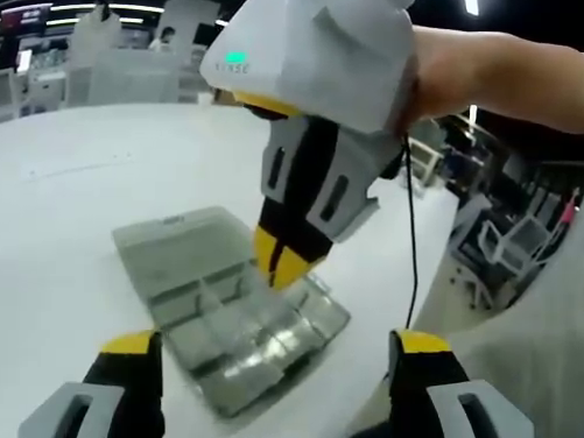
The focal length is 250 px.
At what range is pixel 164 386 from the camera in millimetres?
155

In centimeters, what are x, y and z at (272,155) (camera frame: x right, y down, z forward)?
(-1.2, -4.0, 15.2)

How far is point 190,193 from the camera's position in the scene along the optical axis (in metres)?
0.405

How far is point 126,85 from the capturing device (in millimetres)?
806

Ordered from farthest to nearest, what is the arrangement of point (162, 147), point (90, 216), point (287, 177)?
point (162, 147), point (90, 216), point (287, 177)

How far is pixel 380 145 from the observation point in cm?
11.0

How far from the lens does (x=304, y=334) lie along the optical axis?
0.835ft

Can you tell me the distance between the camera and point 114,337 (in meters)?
0.169

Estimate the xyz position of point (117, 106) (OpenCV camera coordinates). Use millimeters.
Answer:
(-697, -471, 746)

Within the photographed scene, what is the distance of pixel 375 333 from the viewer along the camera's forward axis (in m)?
0.288

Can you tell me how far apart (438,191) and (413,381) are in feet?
4.846

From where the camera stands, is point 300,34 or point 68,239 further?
point 68,239

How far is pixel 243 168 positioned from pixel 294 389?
47.6 cm

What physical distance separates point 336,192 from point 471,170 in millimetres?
4001

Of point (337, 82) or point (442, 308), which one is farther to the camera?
point (442, 308)

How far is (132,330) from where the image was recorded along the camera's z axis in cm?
18.4

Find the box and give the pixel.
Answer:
(226, 312)

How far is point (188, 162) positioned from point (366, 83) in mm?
510
